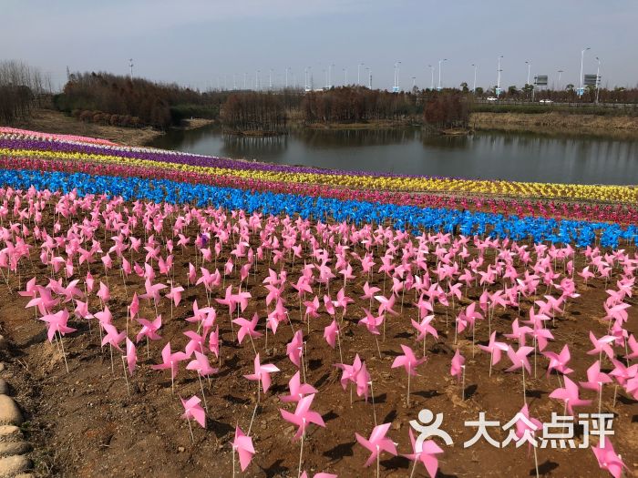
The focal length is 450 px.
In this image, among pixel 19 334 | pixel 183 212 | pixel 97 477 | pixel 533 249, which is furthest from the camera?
pixel 183 212

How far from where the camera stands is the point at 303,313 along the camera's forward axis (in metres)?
6.04

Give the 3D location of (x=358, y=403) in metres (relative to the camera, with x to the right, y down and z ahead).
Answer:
(0.36, 1.51, 4.13)

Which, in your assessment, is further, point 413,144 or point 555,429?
point 413,144

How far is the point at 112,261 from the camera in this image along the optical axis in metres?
7.80

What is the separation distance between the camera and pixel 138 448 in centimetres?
358

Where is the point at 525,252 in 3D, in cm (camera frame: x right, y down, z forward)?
(358, 24, 784)

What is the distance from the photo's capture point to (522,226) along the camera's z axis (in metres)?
10.6

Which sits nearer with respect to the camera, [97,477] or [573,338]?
[97,477]

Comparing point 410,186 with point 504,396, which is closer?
point 504,396

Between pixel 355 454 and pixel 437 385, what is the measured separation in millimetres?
1244

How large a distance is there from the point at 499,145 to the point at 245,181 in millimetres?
45127

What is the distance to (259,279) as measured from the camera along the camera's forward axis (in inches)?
287

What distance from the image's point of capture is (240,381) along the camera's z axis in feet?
14.8

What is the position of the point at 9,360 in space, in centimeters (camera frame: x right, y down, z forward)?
(-333, 131, 486)

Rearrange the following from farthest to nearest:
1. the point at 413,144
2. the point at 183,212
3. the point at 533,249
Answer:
the point at 413,144 → the point at 183,212 → the point at 533,249

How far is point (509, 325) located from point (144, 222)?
25.1ft

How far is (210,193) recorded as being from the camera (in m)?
14.5

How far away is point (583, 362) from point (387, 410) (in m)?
2.38

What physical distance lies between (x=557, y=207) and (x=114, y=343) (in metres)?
16.8

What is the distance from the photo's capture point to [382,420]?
12.8ft

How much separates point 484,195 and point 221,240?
1388 cm

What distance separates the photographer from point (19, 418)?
387 centimetres
